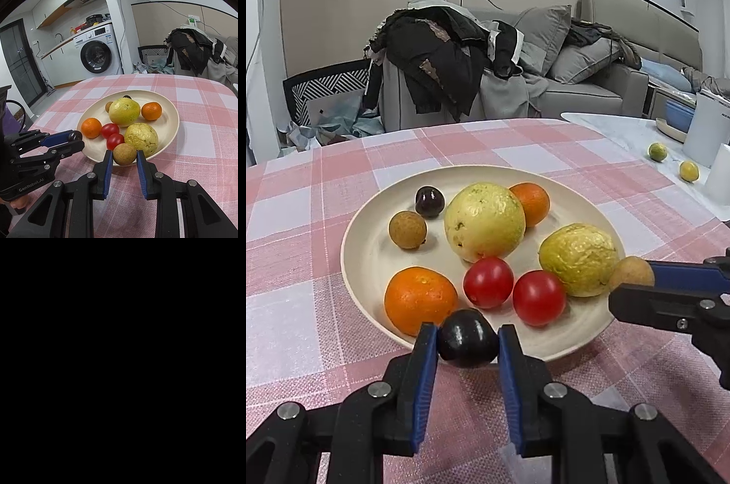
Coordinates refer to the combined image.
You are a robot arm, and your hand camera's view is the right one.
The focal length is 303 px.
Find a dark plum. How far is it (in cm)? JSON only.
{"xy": [467, 338], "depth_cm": 11.1}
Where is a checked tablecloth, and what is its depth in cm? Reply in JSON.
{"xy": [270, 290], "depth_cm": 18.8}
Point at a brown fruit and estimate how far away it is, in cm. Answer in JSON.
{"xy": [631, 271], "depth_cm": 13.2}
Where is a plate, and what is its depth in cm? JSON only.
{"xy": [368, 251], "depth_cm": 20.8}
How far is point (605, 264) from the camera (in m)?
0.163
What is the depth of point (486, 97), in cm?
103.7
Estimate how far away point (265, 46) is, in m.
0.793
